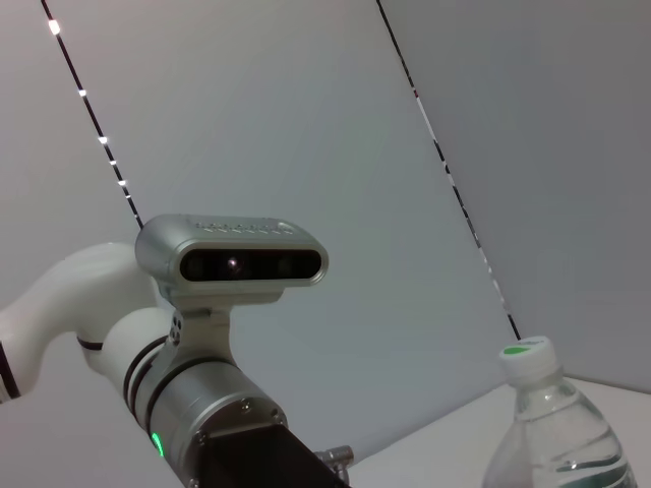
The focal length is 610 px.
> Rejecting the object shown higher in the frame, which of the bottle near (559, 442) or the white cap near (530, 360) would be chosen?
the bottle
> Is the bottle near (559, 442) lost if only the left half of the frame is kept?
yes
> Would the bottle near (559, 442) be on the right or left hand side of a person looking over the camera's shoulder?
right
